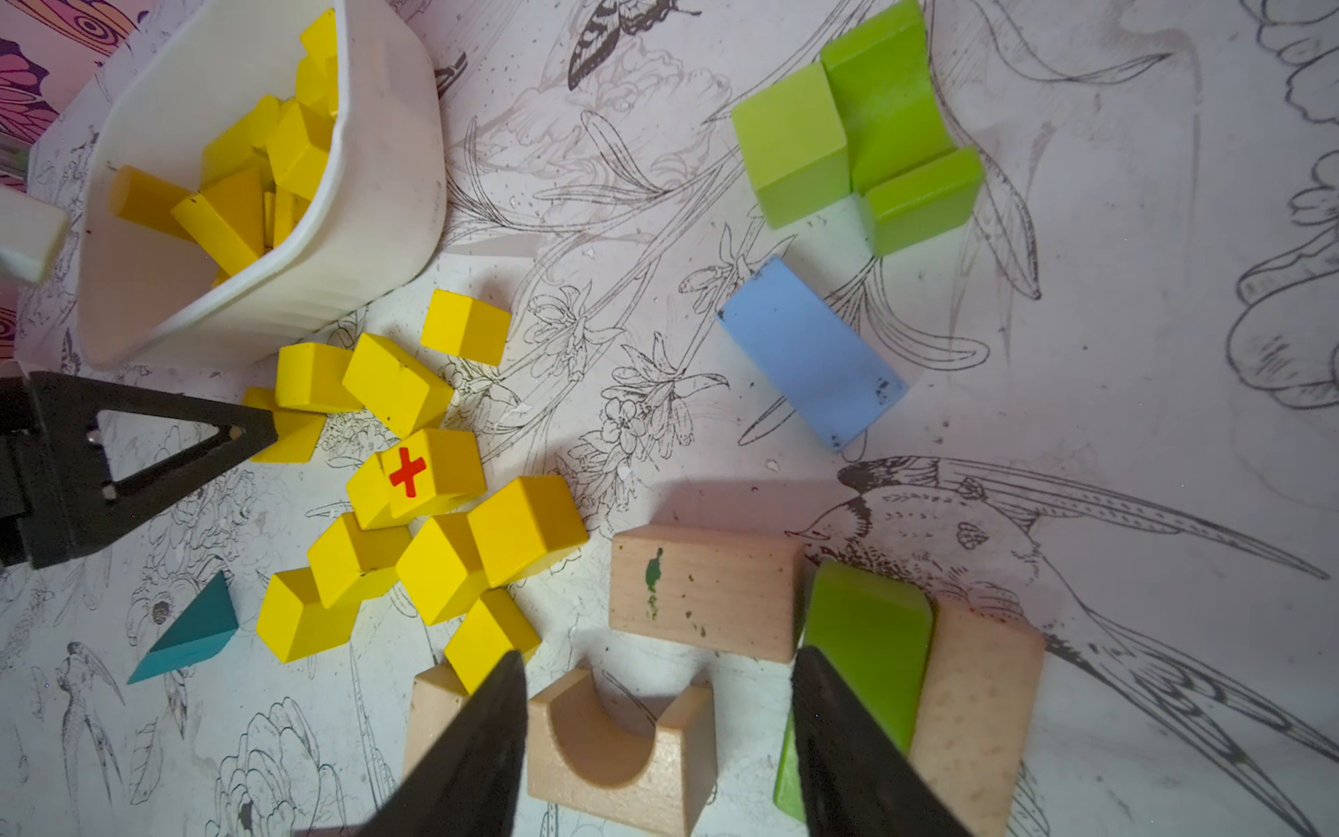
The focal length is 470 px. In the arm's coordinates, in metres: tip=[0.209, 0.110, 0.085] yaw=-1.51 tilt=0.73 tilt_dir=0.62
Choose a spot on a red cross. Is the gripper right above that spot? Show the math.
Red cross: at (411, 469)
Going straight down, the gripper lands at: (732, 617)
Error right in the picture ≈ -0.140 m
Error up in the picture ≈ 0.041 m
Picture right, in the arm's axes = (cos(yaw), sin(yaw)) = (cos(-1.51), sin(-1.51)) = (0.061, -0.998)
Picture up, in the arm's axes = (-sin(yaw), cos(yaw)) = (0.998, 0.061)
Move = error right × picture right + error up × picture up = -0.140 × (0.061, -0.998) + 0.041 × (0.998, 0.061) = (0.032, 0.142) m
New position = tip + move = (0.209, 0.110) + (0.032, 0.142) = (0.241, 0.252) m
Length of the move = √(0.032² + 0.142²) = 0.146 m
Lined up (within 0.02 m)? 0.146 ≥ 0.02, so no
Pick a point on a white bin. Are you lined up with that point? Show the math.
White bin: at (360, 245)
Going straight down, the gripper lands at: (732, 617)
Error right in the picture ≈ -0.166 m
Error up in the picture ≈ 0.134 m
Picture right, in the arm's axes = (cos(yaw), sin(yaw)) = (cos(-1.51), sin(-1.51)) = (0.061, -0.998)
Picture up, in the arm's axes = (-sin(yaw), cos(yaw)) = (0.998, 0.061)
Move = error right × picture right + error up × picture up = -0.166 × (0.061, -0.998) + 0.134 × (0.998, 0.061) = (0.124, 0.174) m
New position = tip + move = (0.209, 0.110) + (0.124, 0.174) = (0.333, 0.284) m
Length of the move = √(0.124² + 0.174²) = 0.214 m
Lined up (within 0.02 m)? 0.214 ≥ 0.02, so no
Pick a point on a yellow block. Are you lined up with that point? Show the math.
Yellow block: at (527, 527)
Going straight down, the gripper lands at: (732, 617)
Error right in the picture ≈ -0.077 m
Error up in the picture ≈ 0.021 m
Picture right, in the arm's axes = (cos(yaw), sin(yaw)) = (cos(-1.51), sin(-1.51)) = (0.061, -0.998)
Picture up, in the arm's axes = (-sin(yaw), cos(yaw)) = (0.998, 0.061)
Move = error right × picture right + error up × picture up = -0.077 × (0.061, -0.998) + 0.021 × (0.998, 0.061) = (0.016, 0.078) m
New position = tip + move = (0.209, 0.110) + (0.016, 0.078) = (0.225, 0.188) m
Length of the move = √(0.016² + 0.078²) = 0.080 m
Lined up (within 0.02 m)? 0.080 ≥ 0.02, so no
